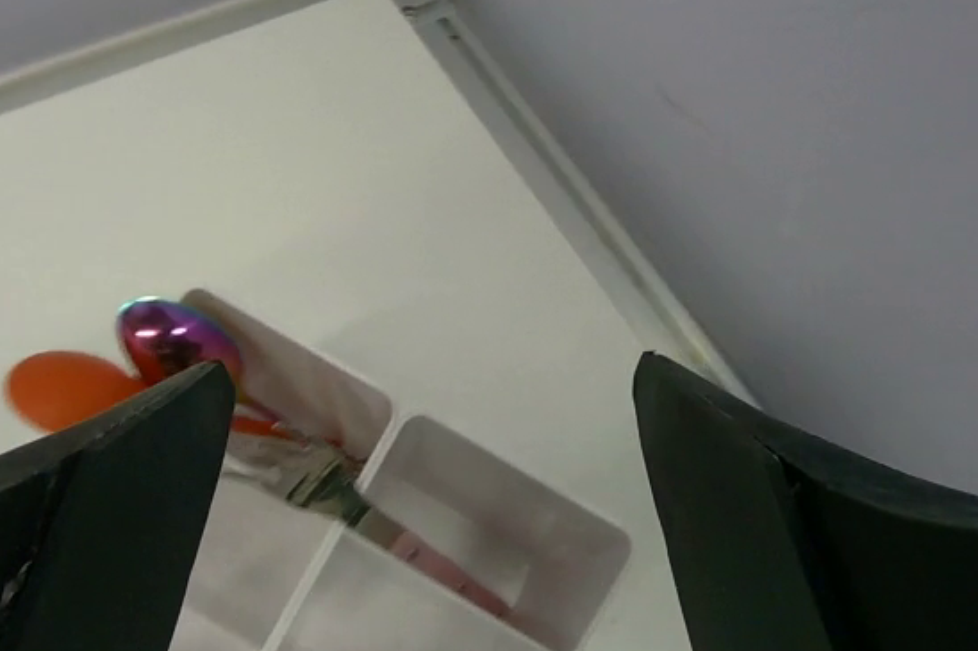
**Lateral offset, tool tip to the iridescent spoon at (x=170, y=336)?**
Left: 4.0 inches

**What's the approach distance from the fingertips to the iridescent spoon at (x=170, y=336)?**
2.8 inches

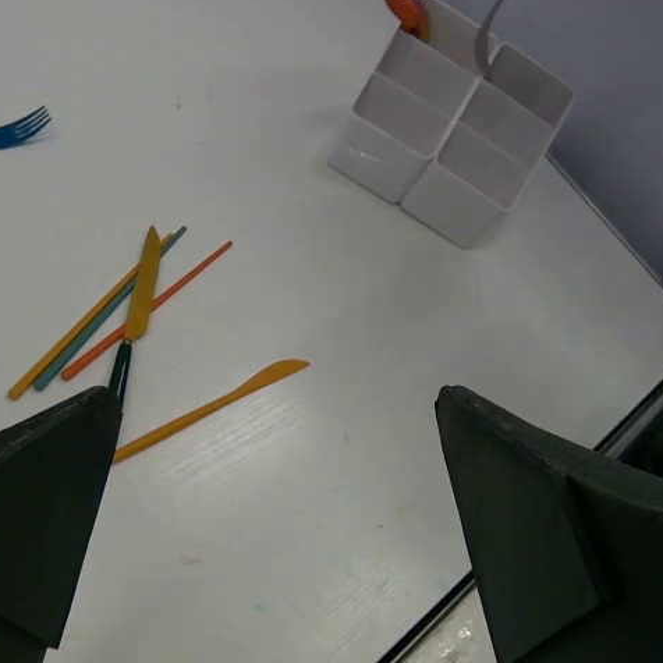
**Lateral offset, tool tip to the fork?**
Left: 9.5 inches

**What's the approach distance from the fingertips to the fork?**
13.3 inches

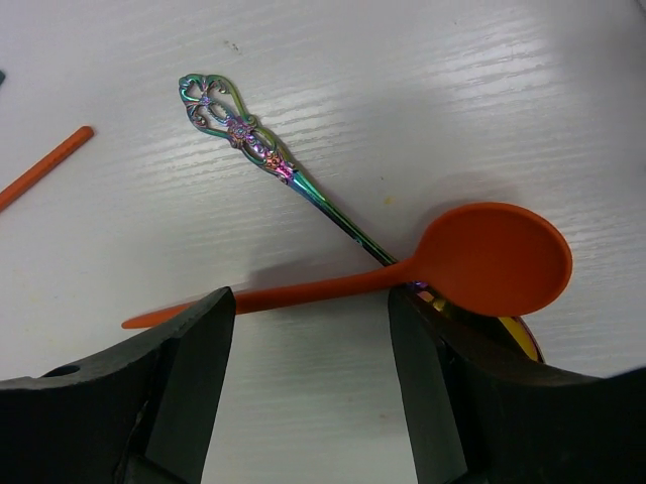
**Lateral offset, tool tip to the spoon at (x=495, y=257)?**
Right: 2.3 inches

